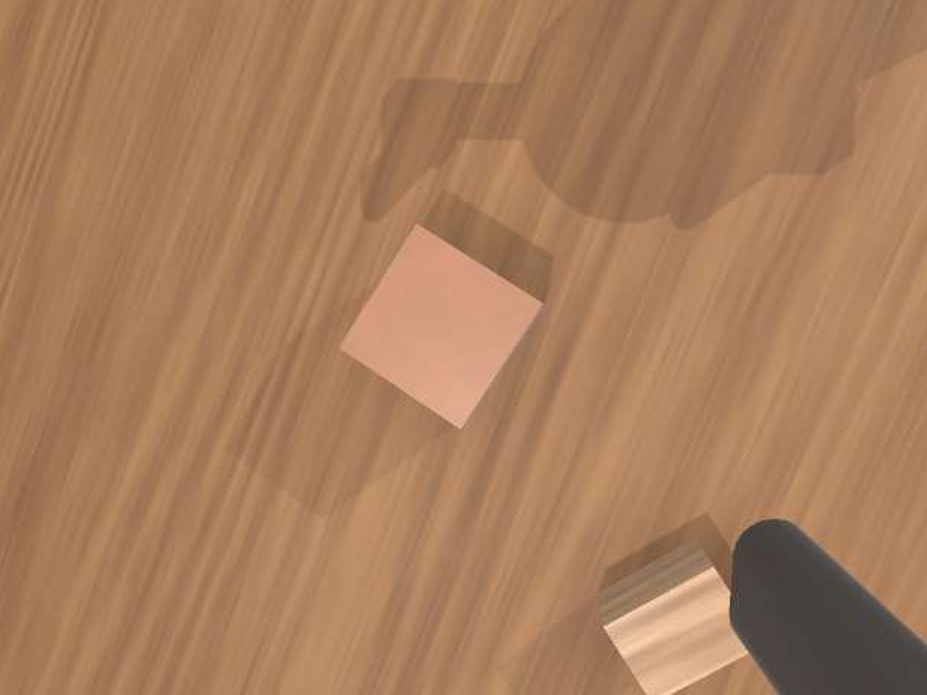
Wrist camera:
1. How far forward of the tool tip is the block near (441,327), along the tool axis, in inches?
About 6.6 in along the axis.
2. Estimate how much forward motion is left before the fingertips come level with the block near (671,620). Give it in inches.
6.0 in or so.
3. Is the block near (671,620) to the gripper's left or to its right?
I'd say right.
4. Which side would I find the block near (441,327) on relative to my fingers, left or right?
Right.
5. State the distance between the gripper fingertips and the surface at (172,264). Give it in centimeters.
I'd put it at 26.9 cm.
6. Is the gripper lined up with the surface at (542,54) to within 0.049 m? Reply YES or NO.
NO
